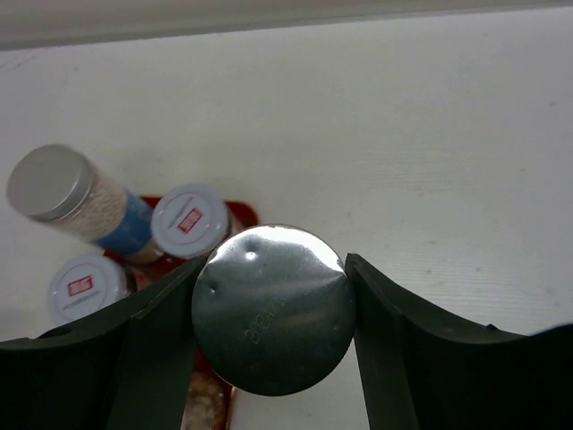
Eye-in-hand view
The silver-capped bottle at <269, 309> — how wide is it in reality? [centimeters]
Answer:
5.4 cm.
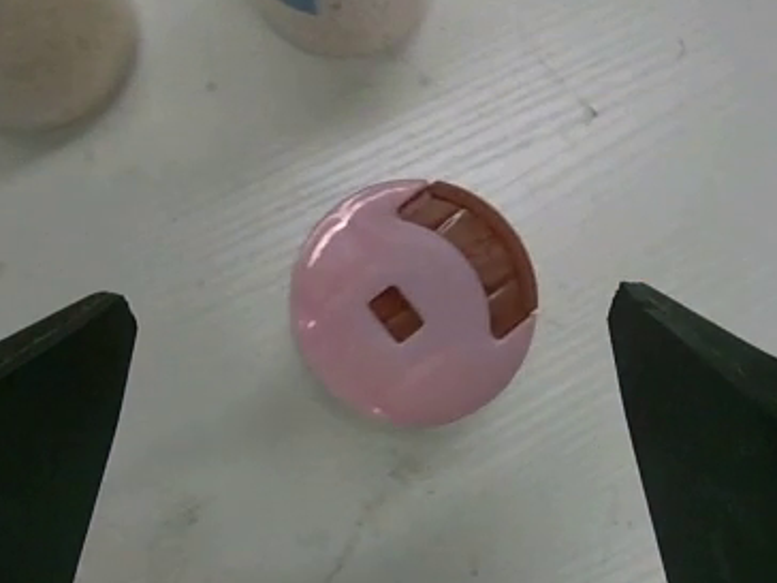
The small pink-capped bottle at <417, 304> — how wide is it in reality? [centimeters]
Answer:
4.5 cm.
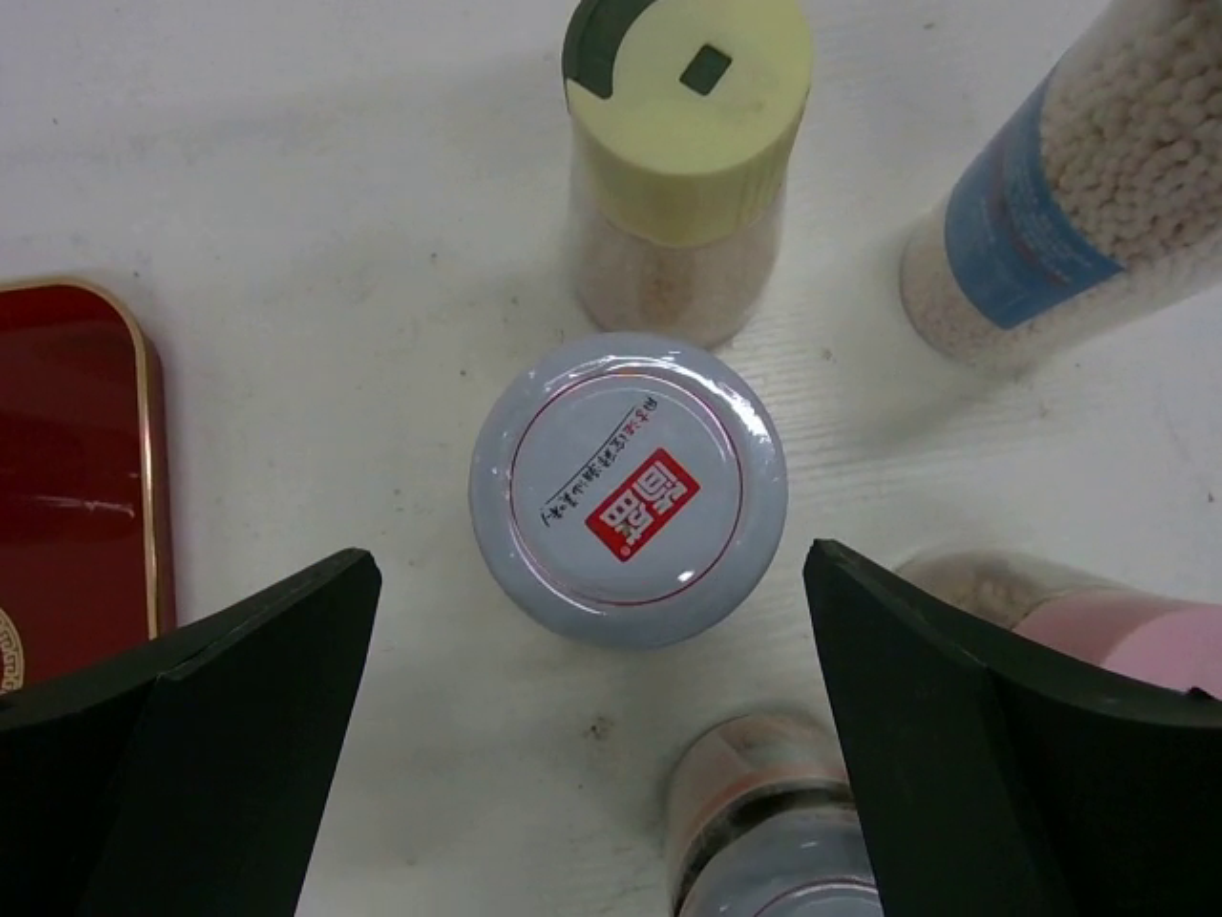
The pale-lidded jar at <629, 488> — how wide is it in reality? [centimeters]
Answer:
6.1 cm.
